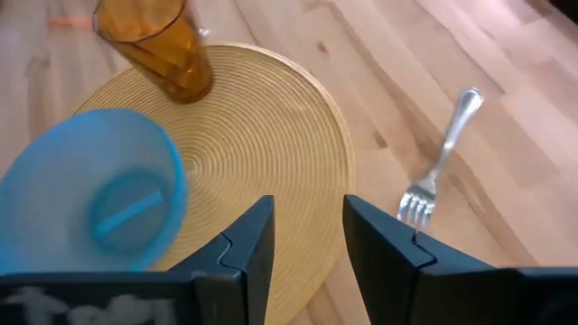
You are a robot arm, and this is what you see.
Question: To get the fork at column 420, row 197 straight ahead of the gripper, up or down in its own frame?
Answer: Move down.

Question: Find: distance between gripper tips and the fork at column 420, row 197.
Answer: The gap is 8 inches.

